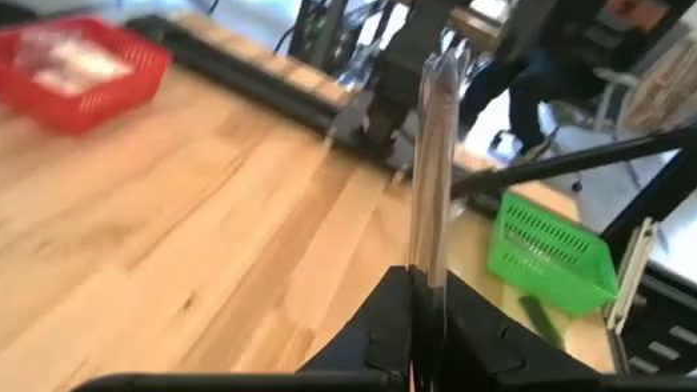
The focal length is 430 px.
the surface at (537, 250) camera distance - 22.2 in
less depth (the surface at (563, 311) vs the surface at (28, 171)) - the surface at (28, 171)
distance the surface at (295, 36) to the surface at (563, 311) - 86.3 in
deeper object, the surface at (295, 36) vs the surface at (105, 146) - the surface at (295, 36)
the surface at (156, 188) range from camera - 17.2 in
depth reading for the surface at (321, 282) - 16.3 in
